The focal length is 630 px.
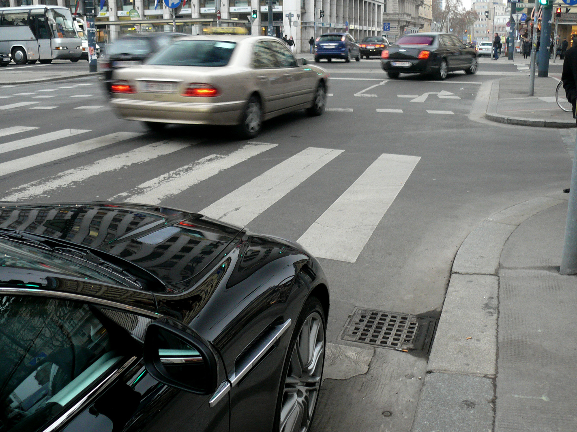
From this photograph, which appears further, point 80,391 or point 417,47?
point 417,47

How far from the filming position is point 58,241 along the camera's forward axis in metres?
2.13

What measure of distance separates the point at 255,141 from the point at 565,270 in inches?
256

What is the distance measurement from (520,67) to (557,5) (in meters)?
8.98

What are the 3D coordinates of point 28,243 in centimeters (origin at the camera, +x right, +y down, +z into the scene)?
(-79, 8, 194)

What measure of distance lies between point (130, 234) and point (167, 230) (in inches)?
8.1

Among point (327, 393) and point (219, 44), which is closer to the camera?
point (327, 393)

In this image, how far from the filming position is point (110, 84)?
1238 cm

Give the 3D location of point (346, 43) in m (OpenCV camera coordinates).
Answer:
(3.33, -9.82, 35.97)

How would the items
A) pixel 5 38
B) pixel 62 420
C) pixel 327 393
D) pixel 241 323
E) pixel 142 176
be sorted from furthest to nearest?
pixel 5 38
pixel 142 176
pixel 327 393
pixel 241 323
pixel 62 420

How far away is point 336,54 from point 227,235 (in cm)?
3449

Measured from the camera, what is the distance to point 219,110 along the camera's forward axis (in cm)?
950

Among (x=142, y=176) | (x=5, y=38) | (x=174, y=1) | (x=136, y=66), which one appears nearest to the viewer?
(x=142, y=176)

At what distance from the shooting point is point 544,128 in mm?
11832

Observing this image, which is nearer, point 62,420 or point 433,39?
point 62,420

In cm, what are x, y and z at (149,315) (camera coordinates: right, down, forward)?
(-38, 27, 174)

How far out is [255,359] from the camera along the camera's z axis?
2144mm

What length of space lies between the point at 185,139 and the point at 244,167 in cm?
241

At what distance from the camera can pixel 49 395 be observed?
4.97ft

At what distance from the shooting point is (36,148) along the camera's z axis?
955cm

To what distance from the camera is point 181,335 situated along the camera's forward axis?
152 cm

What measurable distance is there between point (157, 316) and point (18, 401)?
1.41 feet

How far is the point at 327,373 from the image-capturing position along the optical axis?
3.49 meters
